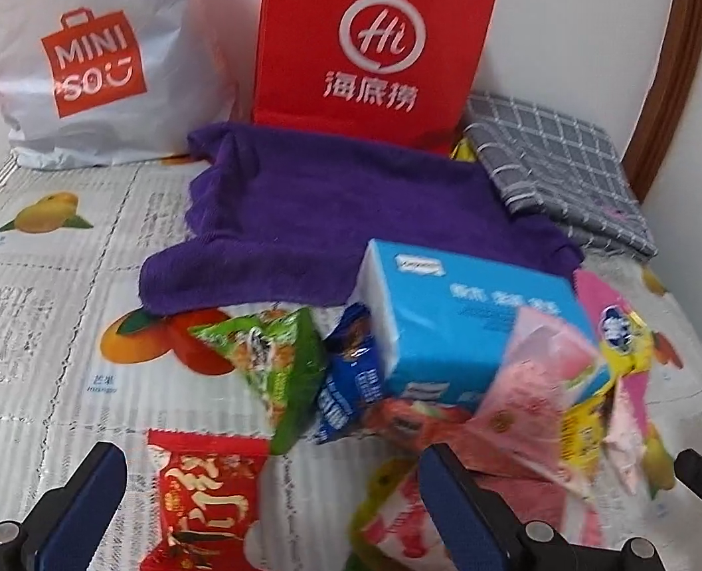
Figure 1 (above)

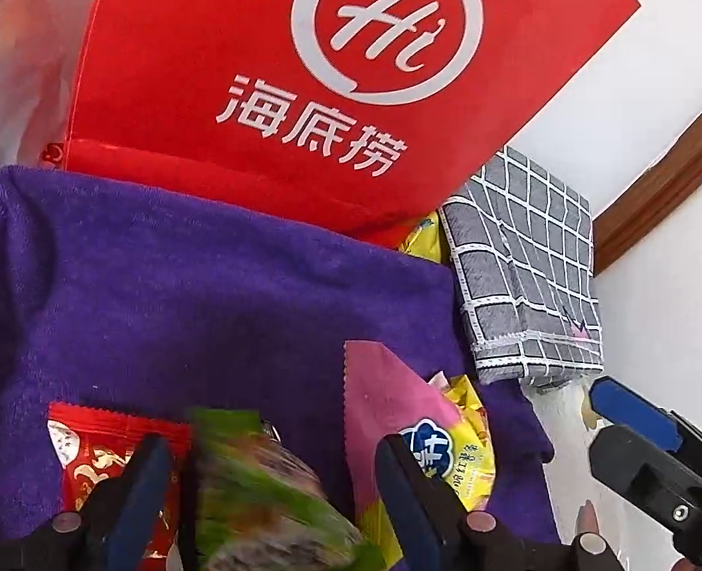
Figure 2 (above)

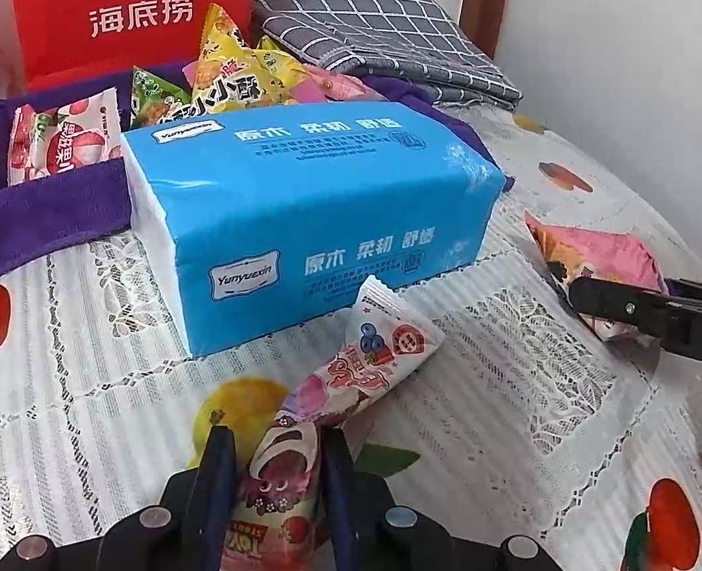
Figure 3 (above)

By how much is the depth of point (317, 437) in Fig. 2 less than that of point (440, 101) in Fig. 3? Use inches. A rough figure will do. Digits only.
10

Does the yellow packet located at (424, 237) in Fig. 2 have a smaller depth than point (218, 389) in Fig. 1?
No.

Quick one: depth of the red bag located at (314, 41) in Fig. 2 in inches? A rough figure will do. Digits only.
6

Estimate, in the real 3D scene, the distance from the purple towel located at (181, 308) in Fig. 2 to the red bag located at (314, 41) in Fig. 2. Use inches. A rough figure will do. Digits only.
5

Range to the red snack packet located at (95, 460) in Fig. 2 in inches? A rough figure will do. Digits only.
4

